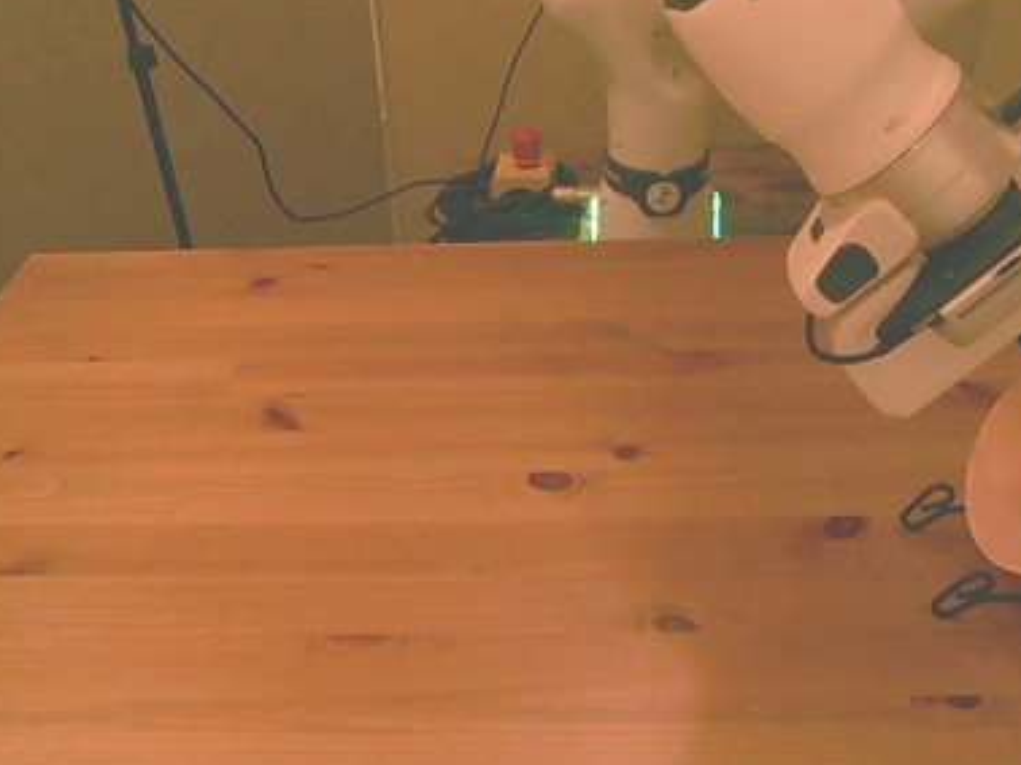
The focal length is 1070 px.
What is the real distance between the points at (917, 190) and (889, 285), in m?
0.055
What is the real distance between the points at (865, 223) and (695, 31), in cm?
12.2
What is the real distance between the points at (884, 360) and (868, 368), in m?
0.009
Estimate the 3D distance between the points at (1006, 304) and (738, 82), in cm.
17.9
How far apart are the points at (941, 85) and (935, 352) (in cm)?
14.1
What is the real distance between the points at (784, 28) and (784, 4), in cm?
1.0
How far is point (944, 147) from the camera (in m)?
0.488
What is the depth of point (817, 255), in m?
0.539
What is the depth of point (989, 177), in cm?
49.3
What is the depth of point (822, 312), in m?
0.538
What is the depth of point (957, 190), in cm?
49.3
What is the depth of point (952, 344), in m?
0.549
